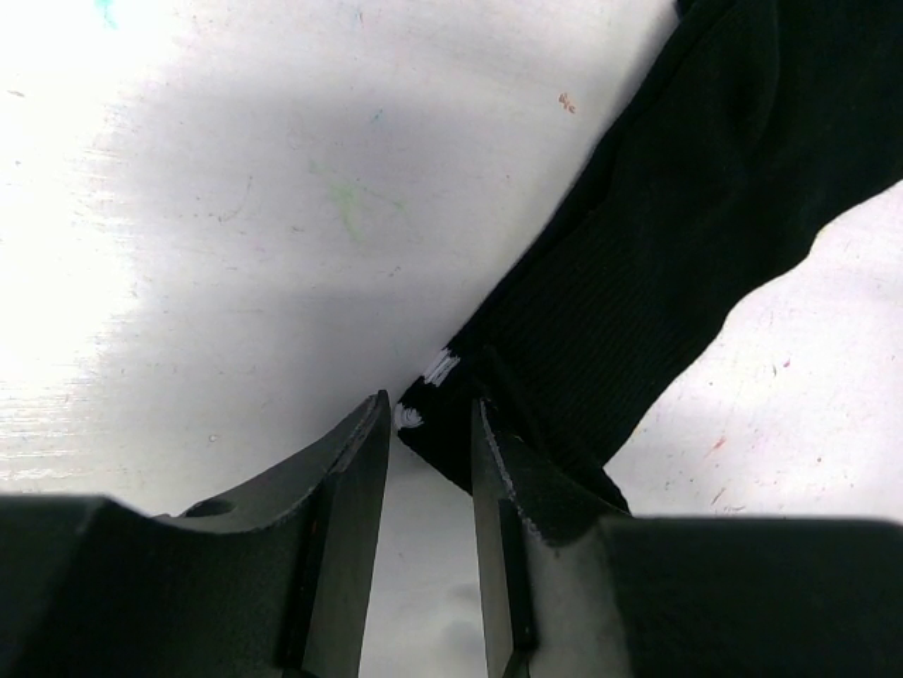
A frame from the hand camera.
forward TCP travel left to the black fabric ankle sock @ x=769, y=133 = 70 millimetres.
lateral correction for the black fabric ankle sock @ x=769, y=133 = Right.
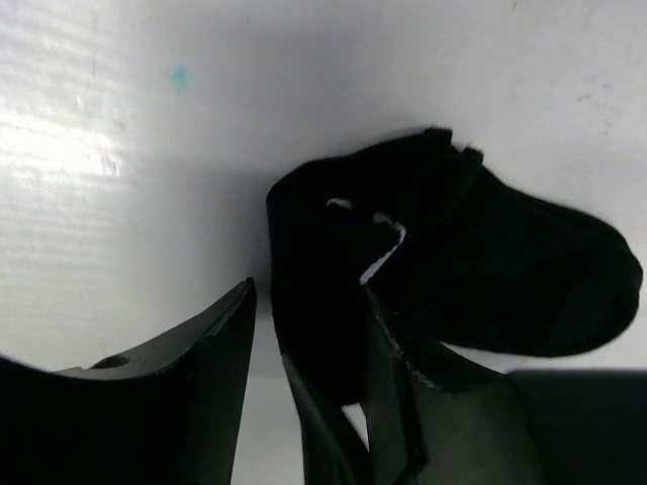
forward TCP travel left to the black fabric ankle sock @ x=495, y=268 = 22 millimetres.
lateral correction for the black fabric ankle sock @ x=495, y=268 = Right.
